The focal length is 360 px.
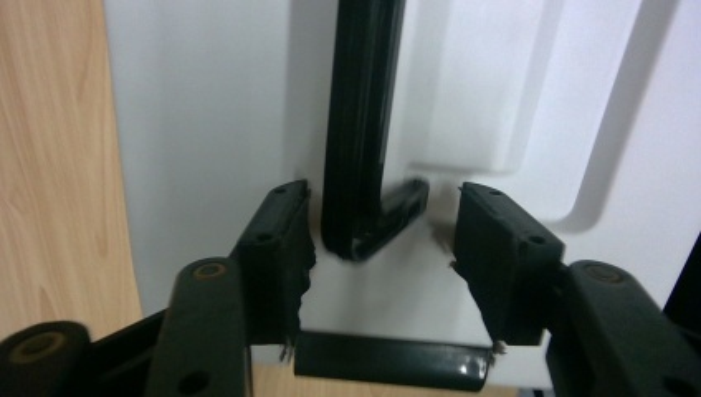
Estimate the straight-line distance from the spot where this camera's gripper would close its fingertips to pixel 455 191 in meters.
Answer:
0.03

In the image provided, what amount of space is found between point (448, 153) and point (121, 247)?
0.26 metres

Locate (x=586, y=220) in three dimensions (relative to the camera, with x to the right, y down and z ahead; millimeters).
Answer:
(86, 8, 131)

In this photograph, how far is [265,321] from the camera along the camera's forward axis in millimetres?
78

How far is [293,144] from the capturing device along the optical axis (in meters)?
0.12

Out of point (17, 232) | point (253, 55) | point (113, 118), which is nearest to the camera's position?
point (253, 55)

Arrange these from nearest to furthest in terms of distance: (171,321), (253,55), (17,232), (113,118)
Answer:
1. (171,321)
2. (253,55)
3. (113,118)
4. (17,232)

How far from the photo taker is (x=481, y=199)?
91 mm

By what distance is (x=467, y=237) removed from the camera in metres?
0.10

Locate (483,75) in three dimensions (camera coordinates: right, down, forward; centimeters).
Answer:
(4.4, -4.1, 11.9)

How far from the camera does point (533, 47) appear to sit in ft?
0.38

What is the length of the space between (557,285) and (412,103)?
7.3cm

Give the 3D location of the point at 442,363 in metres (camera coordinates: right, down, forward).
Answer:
(0.032, 0.057, 0.125)

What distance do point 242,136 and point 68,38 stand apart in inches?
7.47

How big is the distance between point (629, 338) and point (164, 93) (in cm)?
13.7

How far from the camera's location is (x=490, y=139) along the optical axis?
125 mm

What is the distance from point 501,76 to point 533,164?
33 mm

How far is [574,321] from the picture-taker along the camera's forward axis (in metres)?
0.06

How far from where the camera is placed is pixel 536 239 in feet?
0.24

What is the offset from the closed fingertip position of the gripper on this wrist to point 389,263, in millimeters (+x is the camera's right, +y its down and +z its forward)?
(5, 17, 22)

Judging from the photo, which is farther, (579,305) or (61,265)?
(61,265)

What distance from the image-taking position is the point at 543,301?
7.5 centimetres

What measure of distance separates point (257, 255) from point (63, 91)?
0.820 ft

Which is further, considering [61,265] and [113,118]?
[61,265]

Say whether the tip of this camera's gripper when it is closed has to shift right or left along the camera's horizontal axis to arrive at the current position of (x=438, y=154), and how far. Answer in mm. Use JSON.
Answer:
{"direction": "right", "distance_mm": 20}

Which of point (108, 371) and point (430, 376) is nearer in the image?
point (108, 371)

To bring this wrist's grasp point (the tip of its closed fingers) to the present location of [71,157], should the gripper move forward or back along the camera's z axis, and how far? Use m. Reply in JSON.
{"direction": "forward", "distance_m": 0.138}
